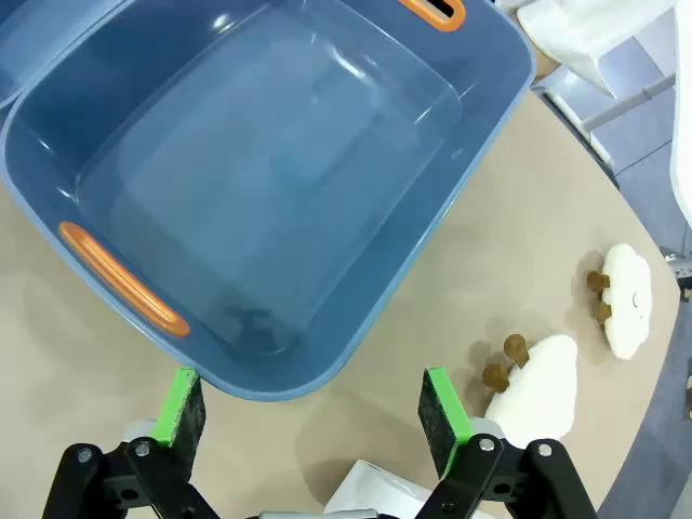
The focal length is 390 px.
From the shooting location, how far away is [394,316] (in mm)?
258

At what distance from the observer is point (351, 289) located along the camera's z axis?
209 mm

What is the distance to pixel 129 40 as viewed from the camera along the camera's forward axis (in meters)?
0.183

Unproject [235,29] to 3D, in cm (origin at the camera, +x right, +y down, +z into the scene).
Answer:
(-8.5, -18.1, 25.3)

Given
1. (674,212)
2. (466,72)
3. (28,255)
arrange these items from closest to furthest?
(28,255)
(466,72)
(674,212)

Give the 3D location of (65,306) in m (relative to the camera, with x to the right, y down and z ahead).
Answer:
(-0.183, 0.026, 0.207)

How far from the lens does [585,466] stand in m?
0.288

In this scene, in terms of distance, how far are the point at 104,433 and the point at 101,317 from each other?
7.6cm

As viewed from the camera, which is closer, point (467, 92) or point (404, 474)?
point (404, 474)

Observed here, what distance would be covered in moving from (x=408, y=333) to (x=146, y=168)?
20.7 cm

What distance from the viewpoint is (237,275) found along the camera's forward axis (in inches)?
9.20

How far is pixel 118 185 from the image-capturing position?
223 millimetres

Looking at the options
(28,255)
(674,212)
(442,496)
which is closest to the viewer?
(442,496)

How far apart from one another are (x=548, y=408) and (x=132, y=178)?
1.044 feet

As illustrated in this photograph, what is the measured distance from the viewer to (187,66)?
24.2 cm

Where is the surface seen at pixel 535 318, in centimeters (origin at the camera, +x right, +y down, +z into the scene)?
(15.1, 4.1, 28.7)

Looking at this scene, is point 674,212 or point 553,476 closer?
point 553,476

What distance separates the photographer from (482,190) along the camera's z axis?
28.9 cm

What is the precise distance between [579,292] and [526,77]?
194mm

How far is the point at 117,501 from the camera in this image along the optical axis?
0.265 ft

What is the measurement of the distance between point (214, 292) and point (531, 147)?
284 millimetres

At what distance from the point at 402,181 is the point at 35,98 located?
24.3 cm

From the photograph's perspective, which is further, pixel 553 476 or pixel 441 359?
pixel 441 359
